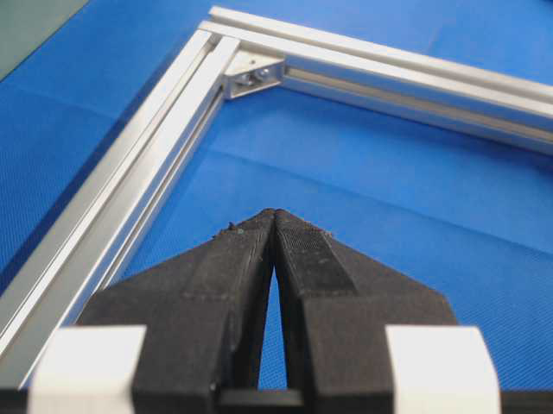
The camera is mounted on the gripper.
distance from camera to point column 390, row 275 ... 8.8 centimetres
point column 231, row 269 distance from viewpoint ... 9.2 centimetres
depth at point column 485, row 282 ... 26.5 centimetres
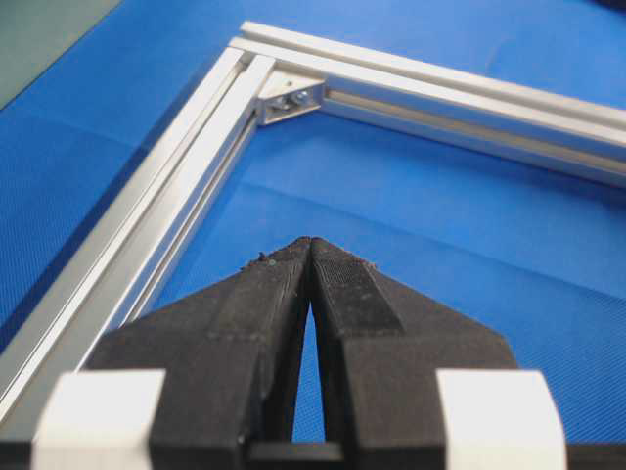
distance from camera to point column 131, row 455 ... 6.3 centimetres
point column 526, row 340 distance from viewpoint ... 26.2 centimetres
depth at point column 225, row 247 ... 28.3 centimetres
